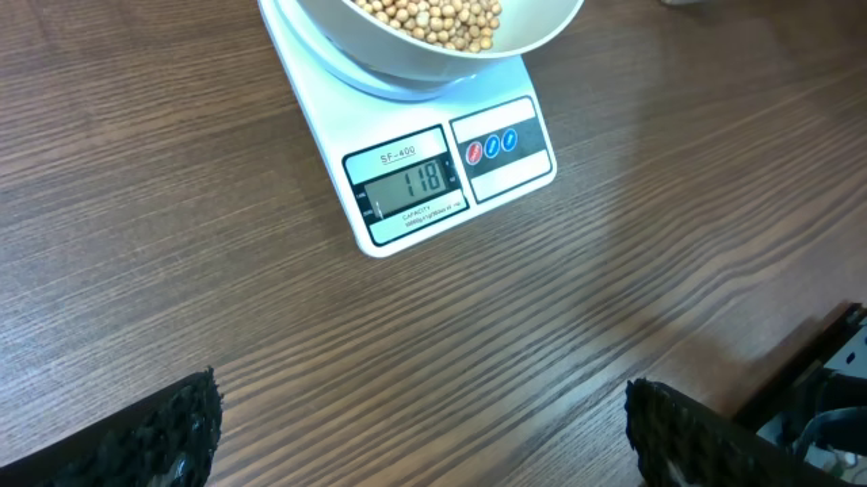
**Question:** Before grasping the white bowl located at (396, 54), what lateral and vertical alignment move is needed? A rough figure will do. Tell me briefly.
**Answer:** Just 2 cm to the left and 6 cm up.

**Question:** The distance from the gripper fingertips to the scale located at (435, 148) is what? A rough figure will do. Tell me briefly.
**Answer:** approx 19 cm

**Question:** What's the approach-axis offset to the white bowl from the fingertips? A rough figure will do. Answer in a sentence.
**Answer:** It's 14 cm.

